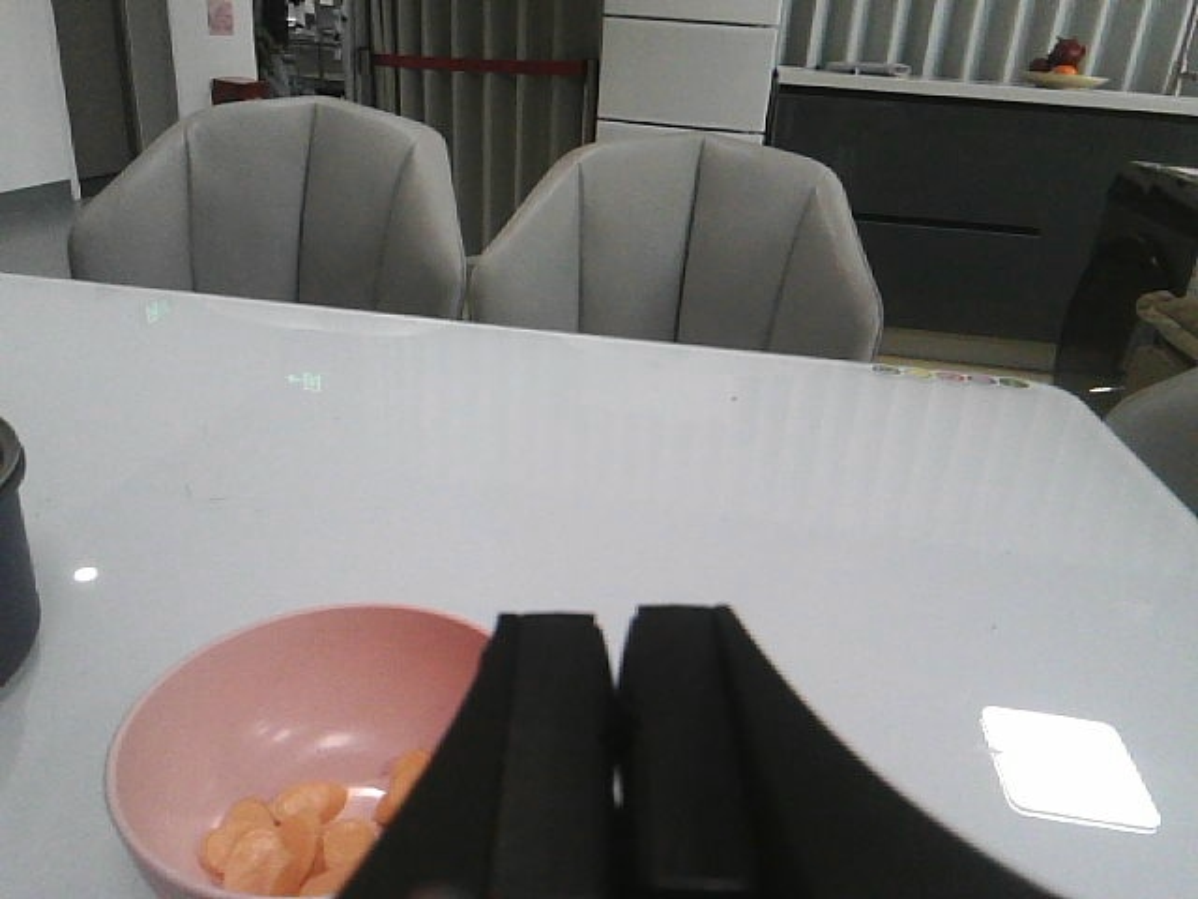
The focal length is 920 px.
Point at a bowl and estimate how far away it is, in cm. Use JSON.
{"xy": [319, 693], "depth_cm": 35.9}
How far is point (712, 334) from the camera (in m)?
1.16
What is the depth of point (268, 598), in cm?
46.0
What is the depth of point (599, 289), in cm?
116.0
